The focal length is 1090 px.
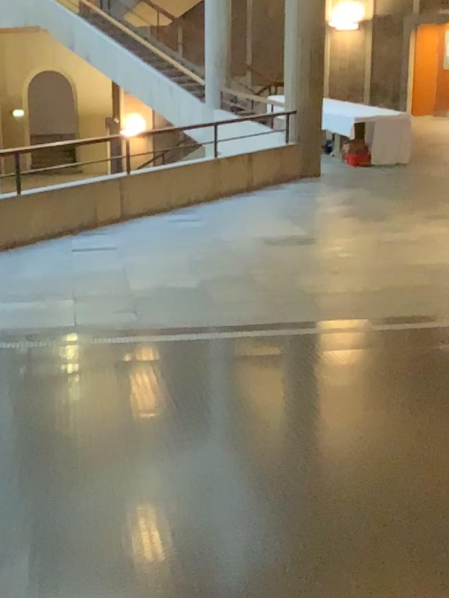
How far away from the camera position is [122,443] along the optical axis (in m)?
4.66

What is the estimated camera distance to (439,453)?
4436 mm

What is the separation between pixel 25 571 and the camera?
3.43 meters

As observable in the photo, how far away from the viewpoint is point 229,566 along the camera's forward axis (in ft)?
11.4

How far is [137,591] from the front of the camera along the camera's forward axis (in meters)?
3.29

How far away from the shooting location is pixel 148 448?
15.1ft

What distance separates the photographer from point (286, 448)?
4.57 metres

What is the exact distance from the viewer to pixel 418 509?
3895 millimetres
